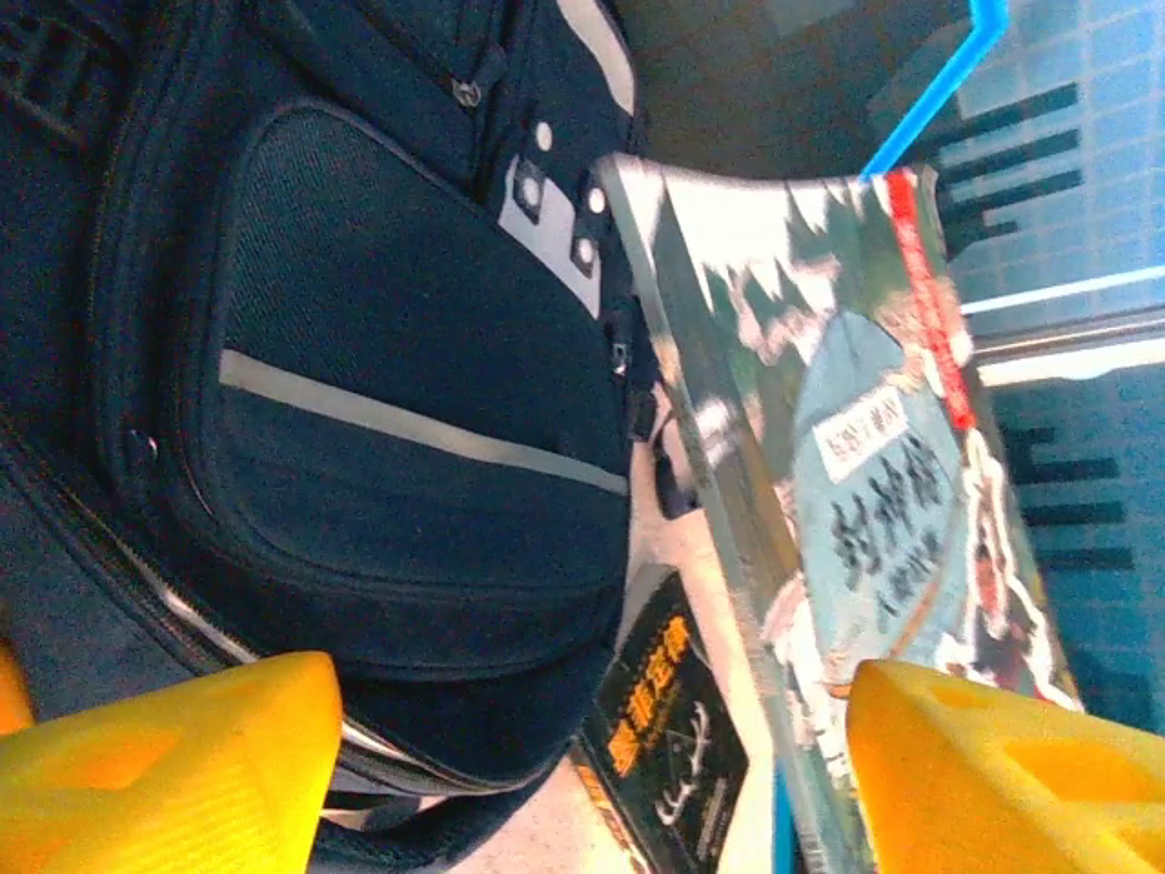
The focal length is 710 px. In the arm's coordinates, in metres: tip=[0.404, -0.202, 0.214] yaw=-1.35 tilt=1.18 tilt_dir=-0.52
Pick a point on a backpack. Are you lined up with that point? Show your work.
Backpack: at (324, 355)
Spot straight below the gripper: (54, 662)
Error right in the image ≈ 0.046 m
Error up in the image ≈ 0.092 m
Image right, in the arm's axes = (cos(yaw), sin(yaw)) = (cos(-1.35), sin(-1.35)) = (0.219, -0.976)
Image up, in the arm's axes = (-sin(yaw), cos(yaw)) = (0.976, 0.219)
Move = error right * image right + error up * image up = 0.046 * (0.219, -0.976) + 0.092 * (0.976, 0.219) = (0.100, -0.025) m
Goal = tip + move = (0.404, -0.202) + (0.100, -0.025) = (0.504, -0.227) m
Distance to move = sqrt(0.100^2 + (-0.025)^2) = 0.103 m
Lined up (within 0.02 m)? 0.103 >= 0.02, so no
